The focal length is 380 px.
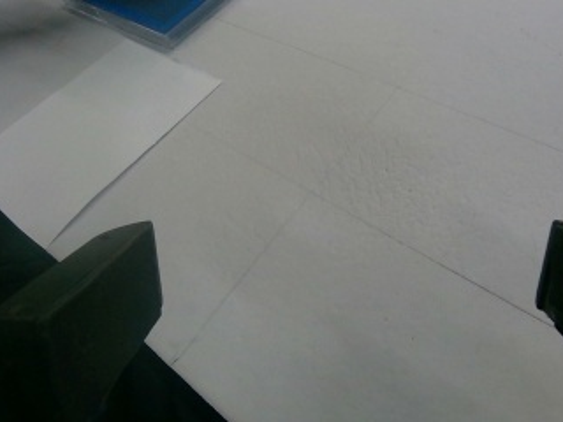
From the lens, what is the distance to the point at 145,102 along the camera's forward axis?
0.266 meters

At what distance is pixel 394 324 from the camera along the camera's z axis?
0.544 ft

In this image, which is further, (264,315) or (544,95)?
(544,95)

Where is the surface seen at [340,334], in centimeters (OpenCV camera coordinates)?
(2.6, 5.5, 16.8)

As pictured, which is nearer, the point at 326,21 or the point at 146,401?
the point at 146,401

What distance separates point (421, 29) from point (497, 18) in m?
0.053

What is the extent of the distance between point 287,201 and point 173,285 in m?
0.072

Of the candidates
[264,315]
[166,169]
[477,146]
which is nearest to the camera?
[264,315]

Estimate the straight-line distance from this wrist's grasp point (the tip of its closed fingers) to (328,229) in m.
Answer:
0.084

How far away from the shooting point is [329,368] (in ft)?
0.532

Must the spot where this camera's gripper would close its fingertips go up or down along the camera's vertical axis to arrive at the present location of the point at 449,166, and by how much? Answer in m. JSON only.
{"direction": "up", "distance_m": 0.033}

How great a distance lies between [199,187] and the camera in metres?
0.222

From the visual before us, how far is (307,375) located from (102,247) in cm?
11.4

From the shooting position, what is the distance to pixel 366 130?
0.221m

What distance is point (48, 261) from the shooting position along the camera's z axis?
21.3cm

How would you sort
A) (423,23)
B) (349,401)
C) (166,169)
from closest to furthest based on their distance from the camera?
(349,401) → (166,169) → (423,23)

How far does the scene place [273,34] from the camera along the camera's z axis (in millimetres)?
281

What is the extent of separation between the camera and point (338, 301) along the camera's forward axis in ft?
0.575

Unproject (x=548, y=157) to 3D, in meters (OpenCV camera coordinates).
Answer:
(0.144, -0.029, 0.194)

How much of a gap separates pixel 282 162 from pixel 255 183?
0.020 meters

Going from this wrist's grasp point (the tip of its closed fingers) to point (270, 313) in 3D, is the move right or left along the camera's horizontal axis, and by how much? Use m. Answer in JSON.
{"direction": "left", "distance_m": 0.023}

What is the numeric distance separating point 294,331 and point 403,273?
0.189 feet

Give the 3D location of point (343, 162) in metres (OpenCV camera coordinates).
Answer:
(0.035, -0.027, 0.213)

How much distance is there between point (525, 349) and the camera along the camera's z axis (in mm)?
151

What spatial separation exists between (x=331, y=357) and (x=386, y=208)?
3.10 inches

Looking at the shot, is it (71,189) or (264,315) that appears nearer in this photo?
(264,315)

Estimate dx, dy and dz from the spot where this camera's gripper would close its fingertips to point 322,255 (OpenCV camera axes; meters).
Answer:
(0.003, 0.014, 0.077)
